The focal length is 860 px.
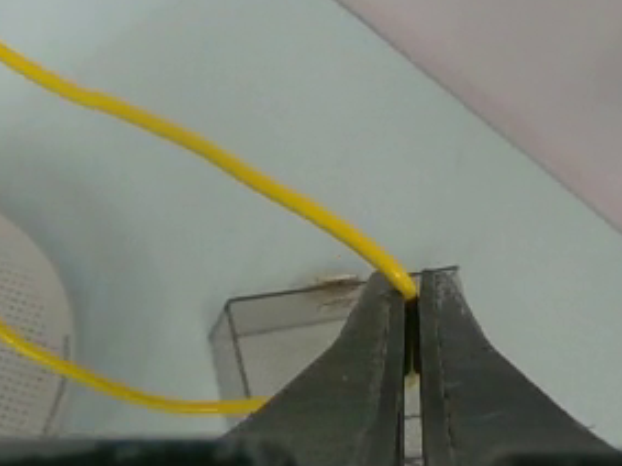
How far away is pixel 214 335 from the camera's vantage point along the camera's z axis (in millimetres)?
578

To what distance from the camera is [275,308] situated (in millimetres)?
591

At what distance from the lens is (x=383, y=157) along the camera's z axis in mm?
678

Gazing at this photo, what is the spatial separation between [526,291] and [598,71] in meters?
0.179

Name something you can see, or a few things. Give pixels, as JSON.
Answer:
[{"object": "cable", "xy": [106, 108]}]

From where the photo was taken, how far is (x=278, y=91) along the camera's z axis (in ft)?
2.218

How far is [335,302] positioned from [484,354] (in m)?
0.482

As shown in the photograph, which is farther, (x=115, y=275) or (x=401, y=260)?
(x=401, y=260)

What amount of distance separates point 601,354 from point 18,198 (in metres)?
0.438

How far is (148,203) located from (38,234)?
73mm

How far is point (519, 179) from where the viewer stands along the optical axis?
2.327 feet

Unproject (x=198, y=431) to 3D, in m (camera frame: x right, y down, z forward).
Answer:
(-0.067, 0.122, 0.547)

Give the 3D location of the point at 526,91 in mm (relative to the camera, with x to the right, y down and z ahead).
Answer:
(178, -117, 690)

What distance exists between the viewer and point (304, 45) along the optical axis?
70.3cm

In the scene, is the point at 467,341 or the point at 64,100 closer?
the point at 467,341

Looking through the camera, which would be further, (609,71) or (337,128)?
(337,128)

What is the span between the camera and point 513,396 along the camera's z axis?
0.089m

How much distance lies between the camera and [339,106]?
687 mm
